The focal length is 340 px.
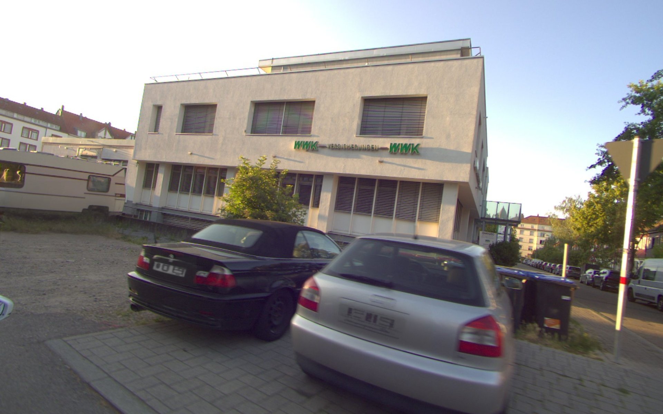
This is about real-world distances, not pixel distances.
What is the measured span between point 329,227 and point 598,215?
32.0 metres

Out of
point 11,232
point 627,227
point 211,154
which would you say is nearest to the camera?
point 11,232

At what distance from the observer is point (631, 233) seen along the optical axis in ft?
103

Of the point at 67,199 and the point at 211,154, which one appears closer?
the point at 67,199

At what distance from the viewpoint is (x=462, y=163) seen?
13.2 metres

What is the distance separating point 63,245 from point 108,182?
6371mm

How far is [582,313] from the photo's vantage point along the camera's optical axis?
33.8ft

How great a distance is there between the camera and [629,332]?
27.4 feet

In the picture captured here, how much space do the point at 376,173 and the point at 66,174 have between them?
12524 millimetres

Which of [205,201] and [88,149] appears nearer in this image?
[205,201]

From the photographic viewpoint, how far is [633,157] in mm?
5119

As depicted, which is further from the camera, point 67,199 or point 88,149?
point 88,149

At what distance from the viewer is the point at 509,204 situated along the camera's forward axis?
89.0 feet

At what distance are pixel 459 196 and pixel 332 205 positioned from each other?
614 centimetres

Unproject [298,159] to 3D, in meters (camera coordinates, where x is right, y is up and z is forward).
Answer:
(-1.68, 2.63, 16.33)

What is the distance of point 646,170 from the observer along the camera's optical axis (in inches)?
197

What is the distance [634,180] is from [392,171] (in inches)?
377

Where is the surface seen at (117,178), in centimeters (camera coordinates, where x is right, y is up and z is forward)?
(-967, 164, 1532)

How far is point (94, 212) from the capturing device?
12237 millimetres

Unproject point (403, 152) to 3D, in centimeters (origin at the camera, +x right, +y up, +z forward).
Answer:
(289, 254, 1405)

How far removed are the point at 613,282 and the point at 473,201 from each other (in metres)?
15.6

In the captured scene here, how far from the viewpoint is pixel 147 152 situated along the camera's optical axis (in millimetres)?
20998

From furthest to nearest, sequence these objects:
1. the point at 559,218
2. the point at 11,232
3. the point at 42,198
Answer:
the point at 559,218, the point at 42,198, the point at 11,232
